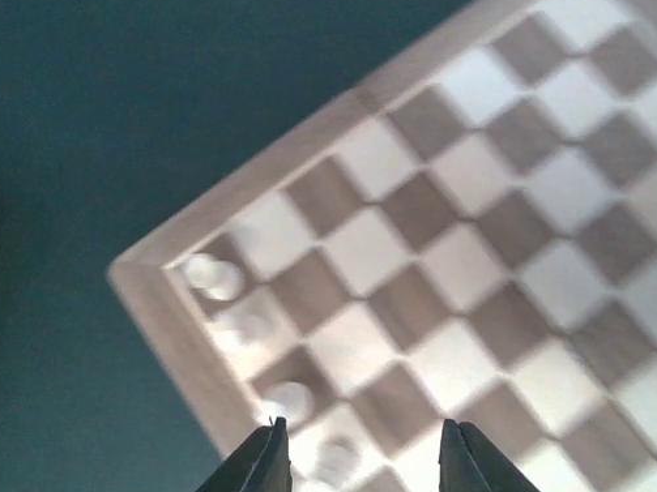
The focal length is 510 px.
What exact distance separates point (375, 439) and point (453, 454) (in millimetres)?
128

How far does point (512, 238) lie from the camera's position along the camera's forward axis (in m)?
0.214

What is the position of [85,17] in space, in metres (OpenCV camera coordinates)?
(-0.135, -0.127, 0.295)

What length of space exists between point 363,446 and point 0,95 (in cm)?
26.9

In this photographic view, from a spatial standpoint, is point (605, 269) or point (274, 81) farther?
point (274, 81)

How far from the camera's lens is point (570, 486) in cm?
19.0

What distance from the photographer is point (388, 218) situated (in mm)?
222

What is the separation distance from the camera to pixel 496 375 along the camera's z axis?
0.664 ft

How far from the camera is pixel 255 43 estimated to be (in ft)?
0.912

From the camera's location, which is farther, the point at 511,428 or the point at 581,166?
the point at 581,166

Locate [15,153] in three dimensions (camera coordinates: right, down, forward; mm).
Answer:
(-167, -49, 281)

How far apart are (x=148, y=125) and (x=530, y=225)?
0.198 metres

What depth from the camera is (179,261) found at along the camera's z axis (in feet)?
0.754

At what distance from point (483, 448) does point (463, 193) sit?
15.8cm

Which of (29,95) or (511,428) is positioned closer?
(511,428)

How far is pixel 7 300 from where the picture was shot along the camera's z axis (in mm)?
263

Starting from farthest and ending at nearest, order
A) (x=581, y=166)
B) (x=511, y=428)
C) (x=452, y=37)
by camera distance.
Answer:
(x=452, y=37), (x=581, y=166), (x=511, y=428)

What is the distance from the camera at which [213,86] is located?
27.5 centimetres

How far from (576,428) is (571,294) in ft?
0.177

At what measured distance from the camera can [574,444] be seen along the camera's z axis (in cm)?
19.3

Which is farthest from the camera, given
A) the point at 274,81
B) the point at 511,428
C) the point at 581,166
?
the point at 274,81

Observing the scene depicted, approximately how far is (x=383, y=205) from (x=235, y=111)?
100mm

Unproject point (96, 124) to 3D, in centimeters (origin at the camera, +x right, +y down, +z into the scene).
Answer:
(-12.3, -6.4, 27.9)
